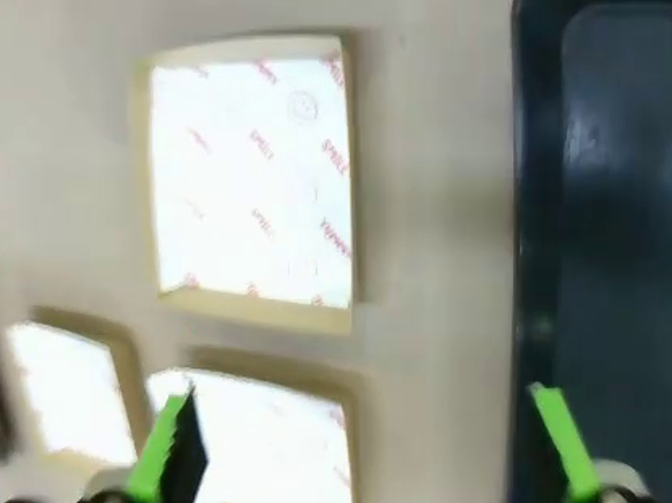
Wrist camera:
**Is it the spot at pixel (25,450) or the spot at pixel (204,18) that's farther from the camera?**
The spot at pixel (25,450).

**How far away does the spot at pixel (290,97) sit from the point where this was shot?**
30.2cm.

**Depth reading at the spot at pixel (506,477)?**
31.6cm.

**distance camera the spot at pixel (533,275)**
25.6cm.

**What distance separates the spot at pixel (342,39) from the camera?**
28.4cm.

